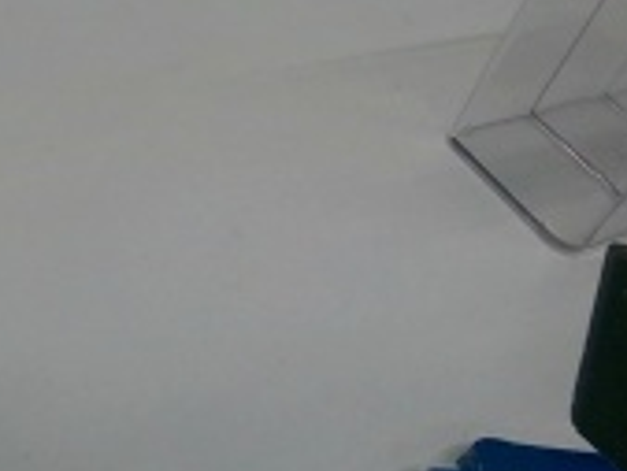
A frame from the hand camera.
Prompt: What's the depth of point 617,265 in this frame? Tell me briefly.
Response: Looking through the camera, point 617,265 is about 9.9 cm away.

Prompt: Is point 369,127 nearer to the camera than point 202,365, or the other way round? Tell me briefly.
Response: Comparing how far point 202,365 and point 369,127 are from the camera, the nearer is point 202,365.

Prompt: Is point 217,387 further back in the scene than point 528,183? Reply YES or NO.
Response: NO

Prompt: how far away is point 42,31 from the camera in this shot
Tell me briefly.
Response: Point 42,31 has a depth from the camera of 27.3 cm.

